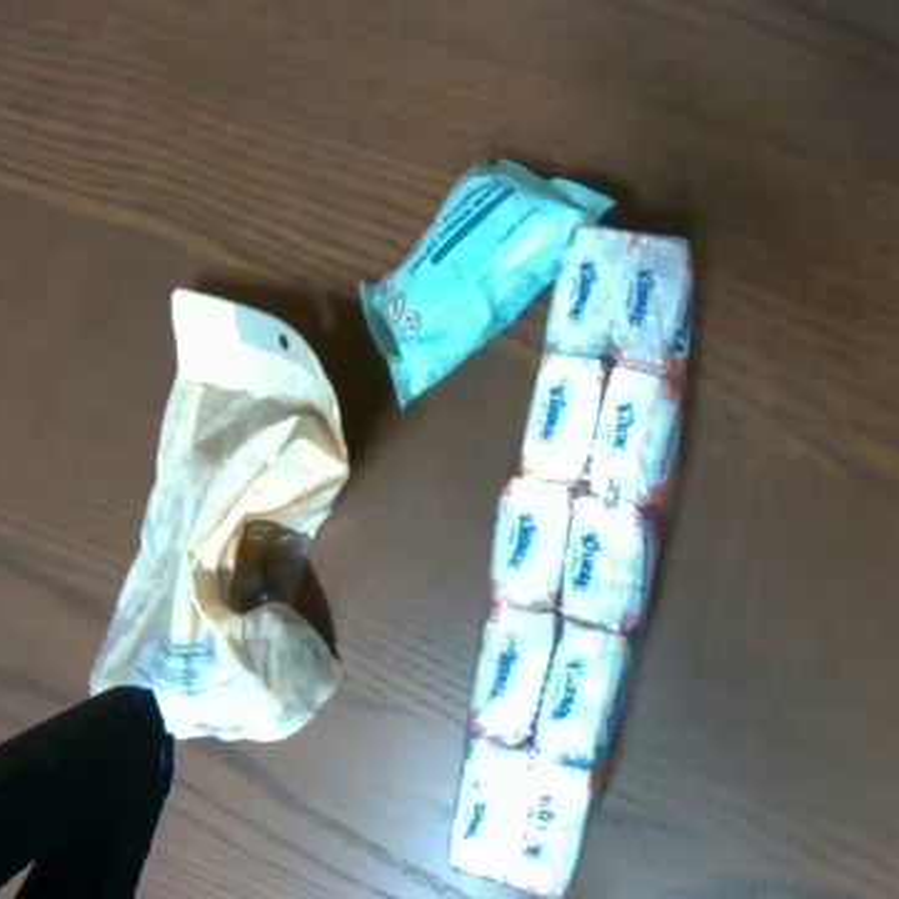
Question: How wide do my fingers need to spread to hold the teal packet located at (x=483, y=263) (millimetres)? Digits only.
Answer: 57

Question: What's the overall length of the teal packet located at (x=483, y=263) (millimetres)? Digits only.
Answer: 114

